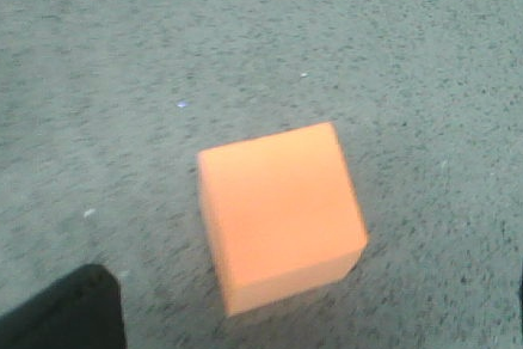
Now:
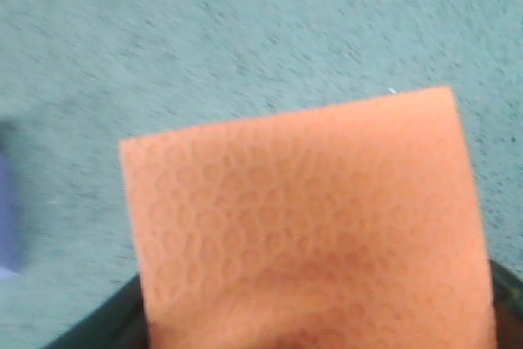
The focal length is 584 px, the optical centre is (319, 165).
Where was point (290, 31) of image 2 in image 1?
[215, 14]
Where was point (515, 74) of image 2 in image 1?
[414, 72]
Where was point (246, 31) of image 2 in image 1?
[173, 10]
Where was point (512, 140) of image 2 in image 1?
[408, 127]
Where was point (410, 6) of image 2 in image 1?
[327, 5]
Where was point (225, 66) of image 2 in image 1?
[149, 38]
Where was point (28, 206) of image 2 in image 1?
out of view
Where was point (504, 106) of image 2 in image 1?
[403, 98]
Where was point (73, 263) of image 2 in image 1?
out of view
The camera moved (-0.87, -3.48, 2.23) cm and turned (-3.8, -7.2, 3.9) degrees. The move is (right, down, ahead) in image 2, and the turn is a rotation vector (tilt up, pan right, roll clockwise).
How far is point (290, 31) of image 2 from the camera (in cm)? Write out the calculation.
Match in image 1: (215, 14)
Lens distortion: small
With the camera's turn undone = (215, 14) rotated by (3.8, 7.2, -3.9) degrees = (277, -20)
Disparity in y = -20 - 31 = -51 px
Pixels from centre = -20 - 165 = -185 px
Depth = (focal length · move down - pixels from centre · move ahead) / disparity = (584 · (-3.48) - (-185) · 2.23) / (-51) = (-2032.32 - (-412.55)) / (-51) = -1619.77 / (-51) = 31.8 cm
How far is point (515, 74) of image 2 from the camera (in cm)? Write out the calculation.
Match in image 1: (414, 72)
Lens distortion: small
With the camera's turn undone = (414, 72) rotated by (3.8, 7.2, -3.9) degrees = (485, 19)
Disparity in y = 19 - 74 = -55 px
Pixels from centre = 19 - 165 = -146 px
Depth = (focal length · move down - pixels from centre · move ahead) / disparity = (584 · (-3.48) - (-146) · 2.23) / (-55) = (-2032.32 - (-325.58)) / (-55) = -1706.74 / (-55) = 31.0 cm
